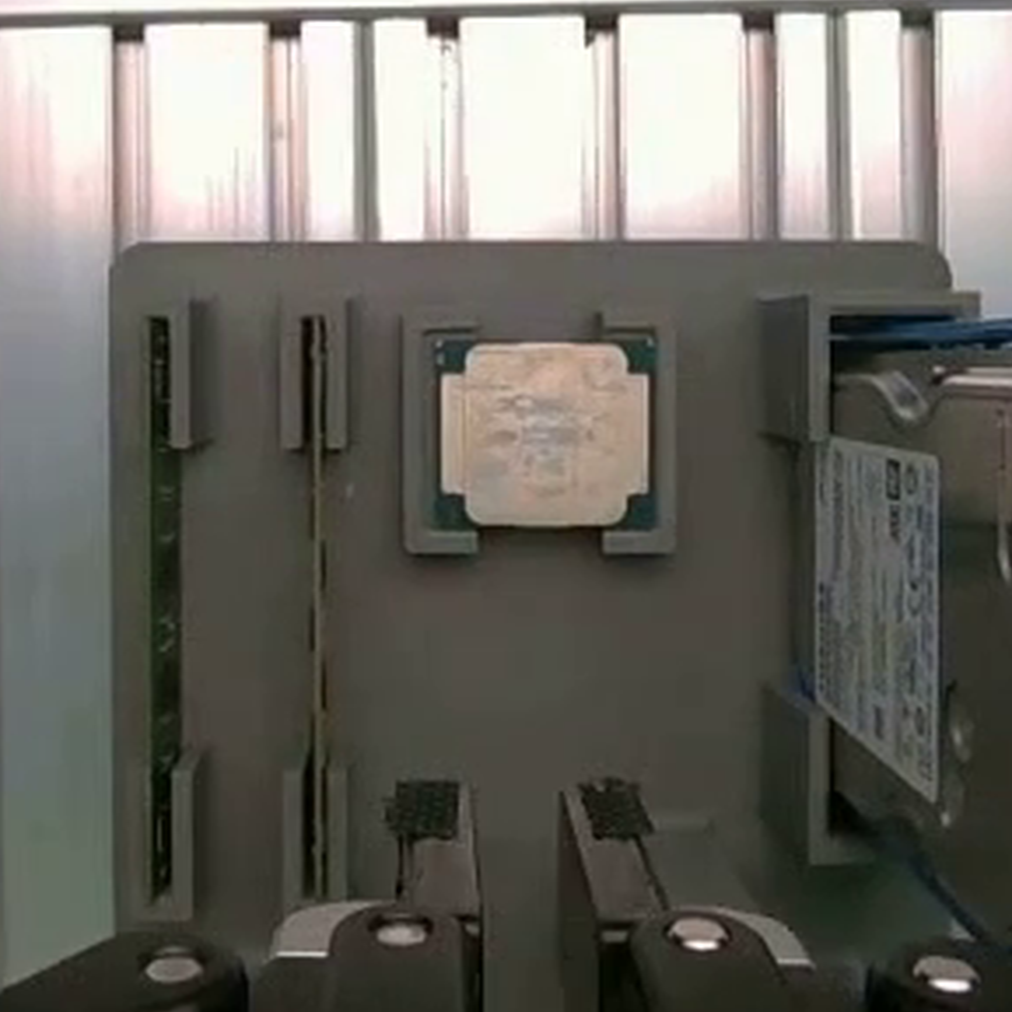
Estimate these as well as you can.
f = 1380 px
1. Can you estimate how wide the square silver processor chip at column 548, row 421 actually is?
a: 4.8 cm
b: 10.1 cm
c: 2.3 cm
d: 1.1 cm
a
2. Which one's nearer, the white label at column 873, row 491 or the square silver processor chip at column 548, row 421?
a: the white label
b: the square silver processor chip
a
